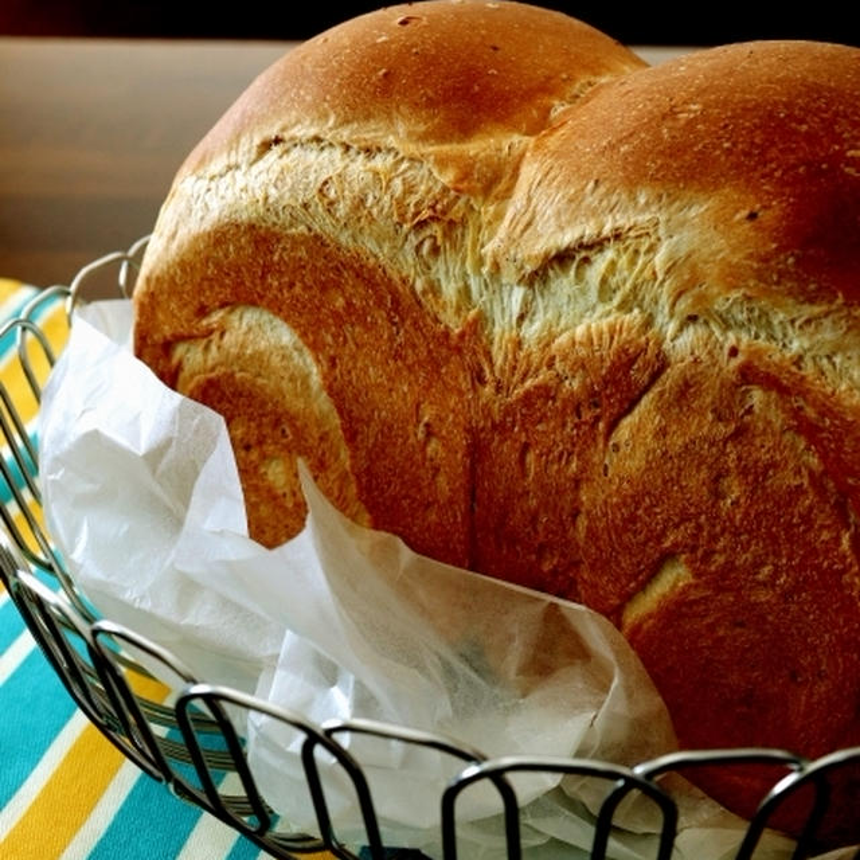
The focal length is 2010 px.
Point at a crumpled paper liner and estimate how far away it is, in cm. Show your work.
Pixel: (341, 628)
Endpoints: (40, 429), (788, 853)
Size in the image = sqrt((788 - 40)**2 + (853 - 429)**2) = 860 px
Actual size ~ 19.0 cm
Depth = focal length * actual size / size in the image = 2010 * 19.0 / 860 = 44.4 cm
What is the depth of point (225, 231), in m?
0.480
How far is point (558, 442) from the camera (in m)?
0.434
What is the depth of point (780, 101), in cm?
41.9
